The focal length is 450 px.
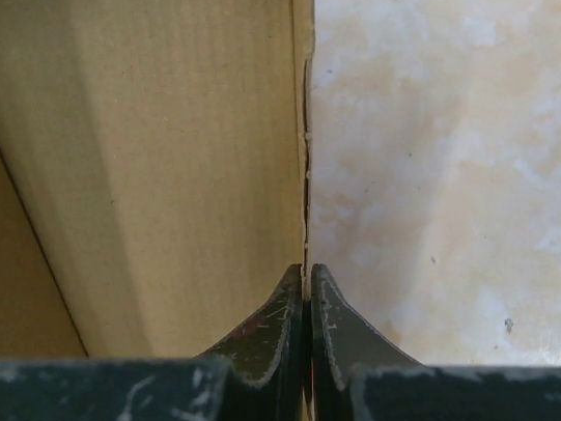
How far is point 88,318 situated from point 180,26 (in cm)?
12.3

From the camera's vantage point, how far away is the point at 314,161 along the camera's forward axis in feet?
0.790

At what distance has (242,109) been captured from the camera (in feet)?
0.483

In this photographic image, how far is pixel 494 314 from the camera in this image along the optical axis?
19.8 centimetres

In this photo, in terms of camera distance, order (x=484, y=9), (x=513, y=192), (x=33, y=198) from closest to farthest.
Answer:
(x=33, y=198)
(x=513, y=192)
(x=484, y=9)

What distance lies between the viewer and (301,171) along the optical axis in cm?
15.0

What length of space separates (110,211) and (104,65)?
5.3cm

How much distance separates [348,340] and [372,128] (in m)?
0.168

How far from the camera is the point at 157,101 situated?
15.2 centimetres

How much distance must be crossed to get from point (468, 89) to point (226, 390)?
22.3 centimetres

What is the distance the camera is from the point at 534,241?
19.8 cm

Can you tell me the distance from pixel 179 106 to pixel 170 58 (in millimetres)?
15

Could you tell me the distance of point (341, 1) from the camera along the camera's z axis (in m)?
0.253

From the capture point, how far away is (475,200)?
0.689 feet

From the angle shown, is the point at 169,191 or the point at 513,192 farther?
the point at 513,192

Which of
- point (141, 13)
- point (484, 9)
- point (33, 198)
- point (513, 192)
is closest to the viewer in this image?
point (141, 13)

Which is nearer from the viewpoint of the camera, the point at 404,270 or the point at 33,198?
the point at 33,198

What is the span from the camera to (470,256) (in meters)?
0.206

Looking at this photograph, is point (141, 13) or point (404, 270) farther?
point (404, 270)

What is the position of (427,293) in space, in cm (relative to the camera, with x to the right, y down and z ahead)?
(7.1, 4.0, 20.9)

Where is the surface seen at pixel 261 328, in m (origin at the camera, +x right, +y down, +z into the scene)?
(-0.004, 0.024, 0.092)

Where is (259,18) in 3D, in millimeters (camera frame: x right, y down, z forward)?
(-6, -56, 133)

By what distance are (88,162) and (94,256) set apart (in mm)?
39
